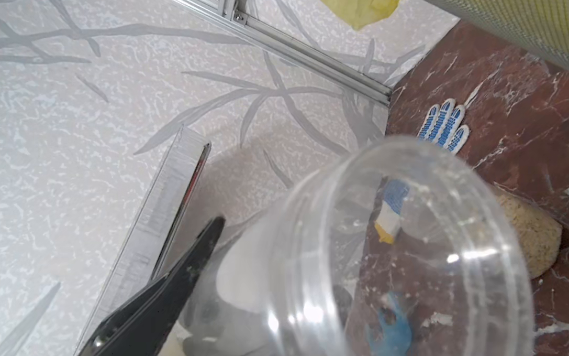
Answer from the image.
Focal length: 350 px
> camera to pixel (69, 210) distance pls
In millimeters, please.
approx. 599 mm
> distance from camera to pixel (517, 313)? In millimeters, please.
approx. 62 mm
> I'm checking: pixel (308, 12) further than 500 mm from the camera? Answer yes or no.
yes
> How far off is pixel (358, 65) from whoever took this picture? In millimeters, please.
approx. 813 mm
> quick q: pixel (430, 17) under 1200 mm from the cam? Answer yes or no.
yes
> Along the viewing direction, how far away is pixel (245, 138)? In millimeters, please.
approx. 734 mm
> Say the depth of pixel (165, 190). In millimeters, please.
approx. 651 mm
